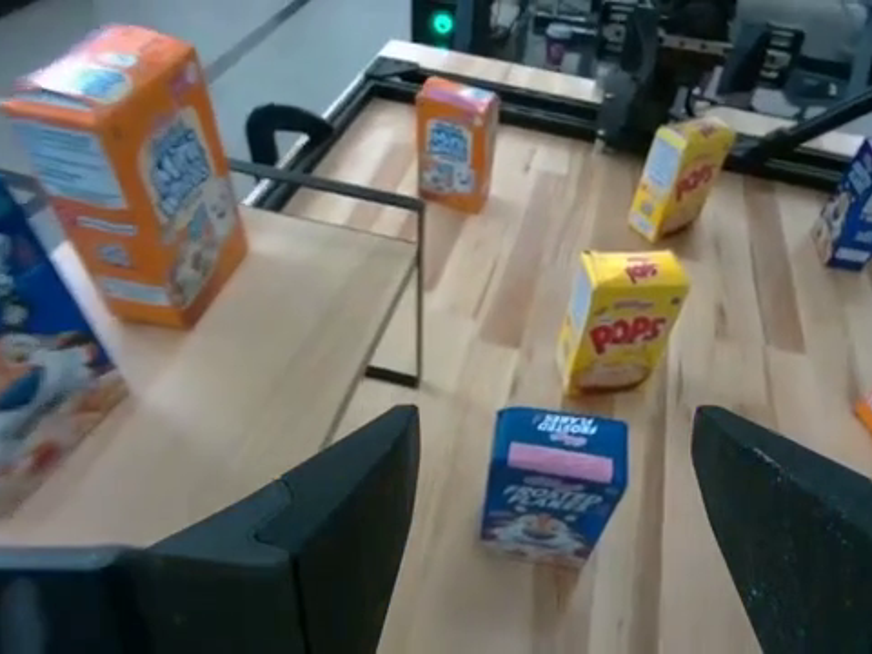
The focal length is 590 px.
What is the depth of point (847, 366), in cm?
55.4
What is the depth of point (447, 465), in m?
0.437
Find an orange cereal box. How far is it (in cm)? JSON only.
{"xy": [456, 108], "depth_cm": 56.1}
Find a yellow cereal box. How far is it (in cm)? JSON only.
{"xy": [629, 289], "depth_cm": 41.4}
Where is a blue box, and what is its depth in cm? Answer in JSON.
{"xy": [556, 480], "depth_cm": 31.3}
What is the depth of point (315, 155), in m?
0.670
